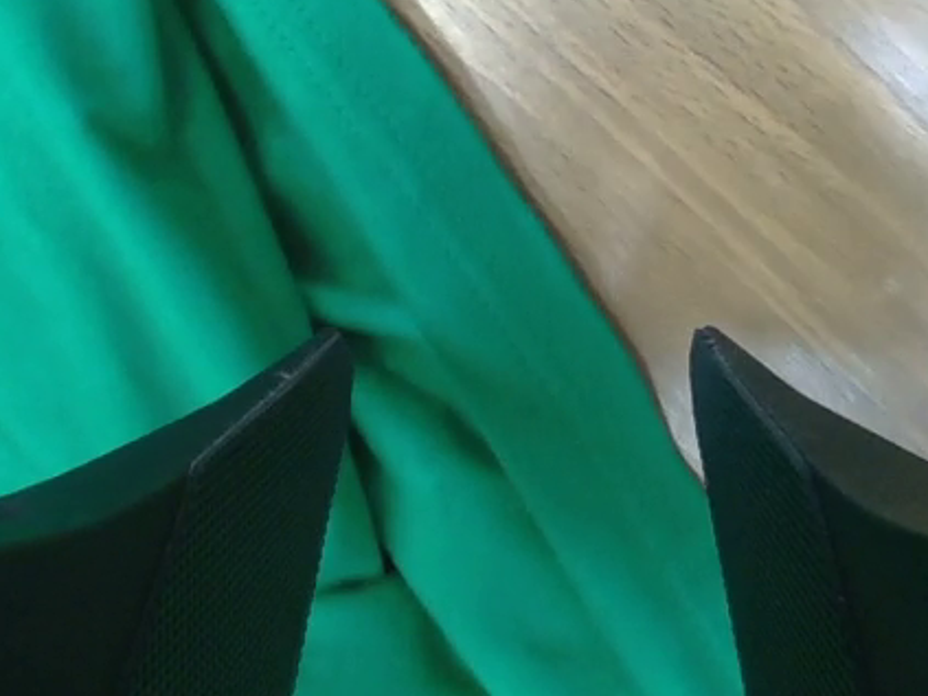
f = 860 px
Should you shift left or right to be lined up with the green cloth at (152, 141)? Tell me briefly. From what I can see, left.
Moving forward 0.02 meters along where it's aimed, does the hand stay short of the green cloth? yes
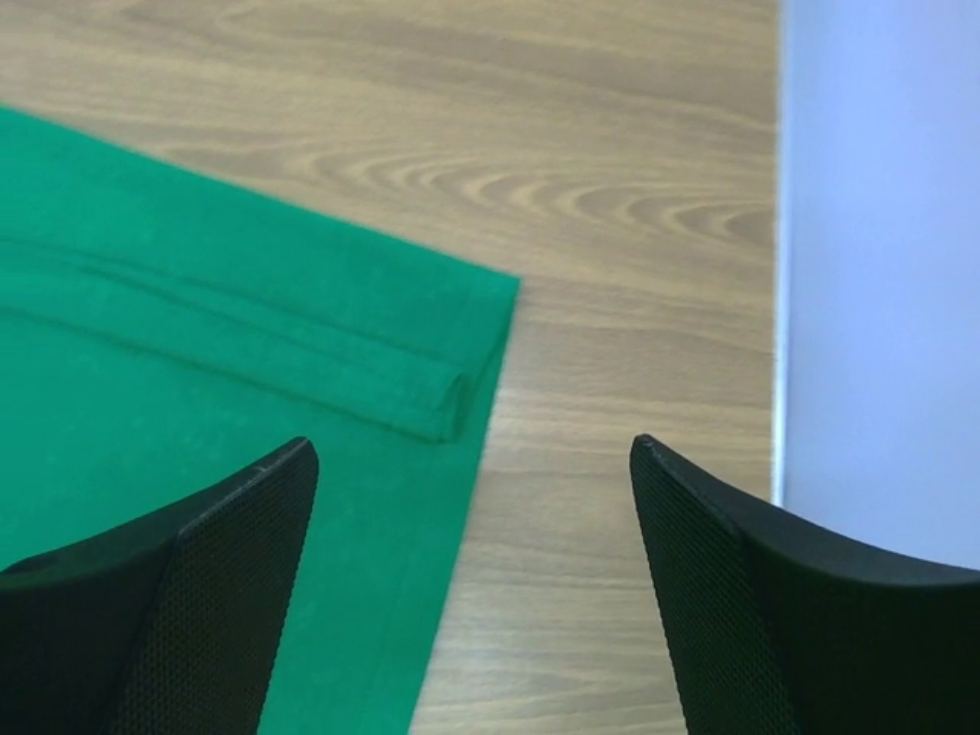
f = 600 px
Should you shift left or right to be lined up with the green cloth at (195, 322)? Tell me briefly. From what I can see, left.
Moving forward 0.2 meters along where it's aimed, does the hand stay short of the green cloth? no
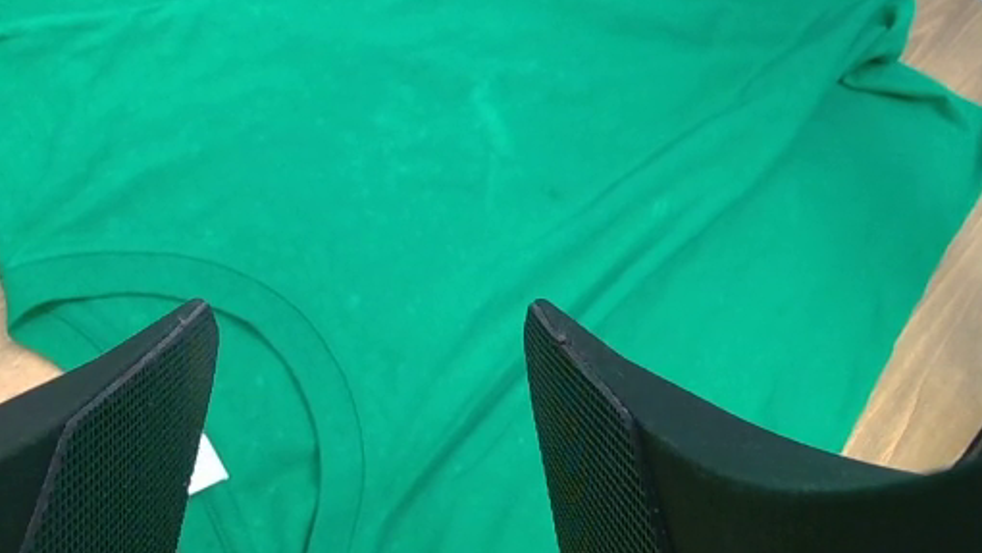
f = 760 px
Moving forward 0.1 meters along where it's aimed, does the hand stay short of the green t-shirt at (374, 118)? yes
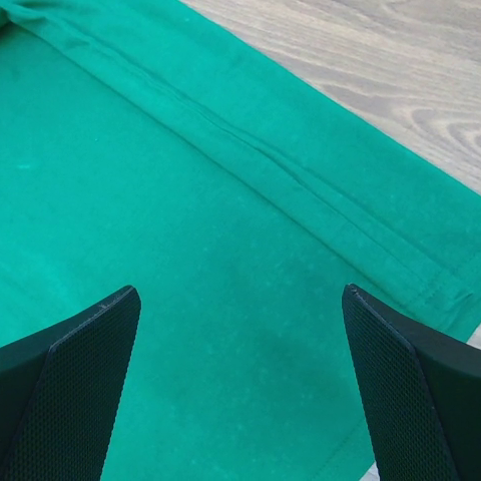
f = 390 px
Moving forward 0.34 meters along where it's aimed, does the hand stay short of the green cloth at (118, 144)? no
